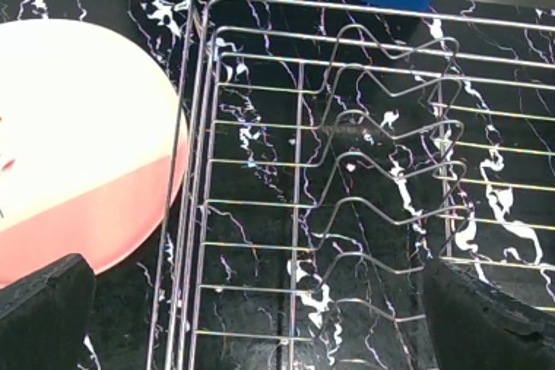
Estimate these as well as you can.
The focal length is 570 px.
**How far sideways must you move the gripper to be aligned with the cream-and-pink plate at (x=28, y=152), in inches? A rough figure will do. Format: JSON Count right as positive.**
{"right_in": -7}

